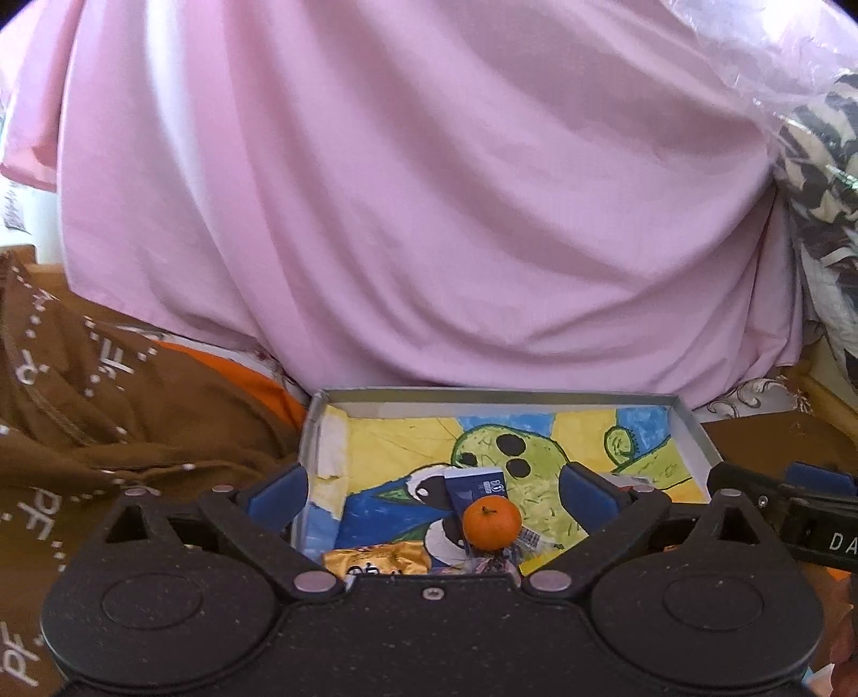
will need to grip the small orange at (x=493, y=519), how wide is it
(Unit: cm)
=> I'd say 3.7 cm.
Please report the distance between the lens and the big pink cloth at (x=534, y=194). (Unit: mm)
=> 296 mm from the camera.
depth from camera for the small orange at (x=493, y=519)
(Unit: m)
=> I'd say 0.232 m.
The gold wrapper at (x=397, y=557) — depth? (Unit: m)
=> Roughly 0.215 m.
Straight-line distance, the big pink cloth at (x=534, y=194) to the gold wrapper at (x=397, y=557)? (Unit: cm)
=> About 28.3 cm, straight-line.
